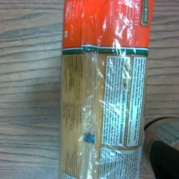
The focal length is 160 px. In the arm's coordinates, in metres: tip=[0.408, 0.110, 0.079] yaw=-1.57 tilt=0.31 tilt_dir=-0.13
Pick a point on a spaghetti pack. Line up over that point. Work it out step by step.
Spaghetti pack: pixel (102, 99)
Going straight down, the gripper lands at: (71, 119)
Error right in the picture ≈ 0.026 m
Error up in the picture ≈ 0.021 m
Picture right, in the arm's axes = (cos(yaw), sin(yaw)) = (cos(-1.57), sin(-1.57)) = (0.001, -1.000)
Picture up, in the arm's axes = (-sin(yaw), cos(yaw)) = (1.000, 0.001)
Move = error right × picture right + error up × picture up = 0.026 × (0.001, -1.000) + 0.021 × (1.000, 0.001) = (0.021, -0.026) m
Goal = tip + move = (0.408, 0.110) + (0.021, -0.026) = (0.429, 0.084) m
Length of the move = √(0.021² + (-0.026)²) = 0.033 m
Lined up already (within 0.02 m)? 0.033 ≥ 0.02, so no
